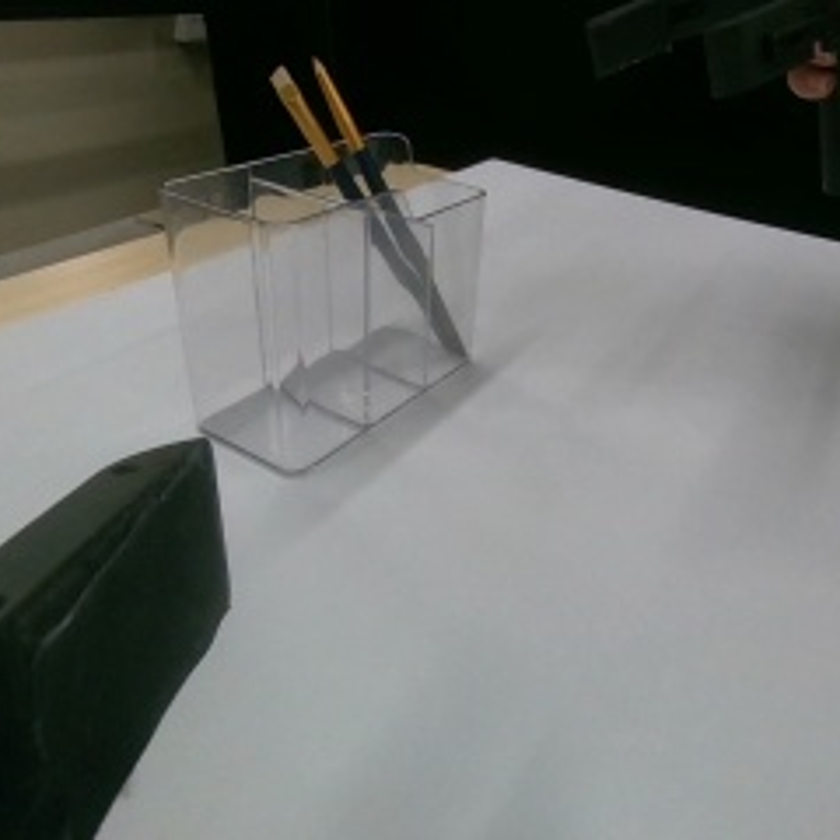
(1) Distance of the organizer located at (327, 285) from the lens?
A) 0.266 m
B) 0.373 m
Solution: A
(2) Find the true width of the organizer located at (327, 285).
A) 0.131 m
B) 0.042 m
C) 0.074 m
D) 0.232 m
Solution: A
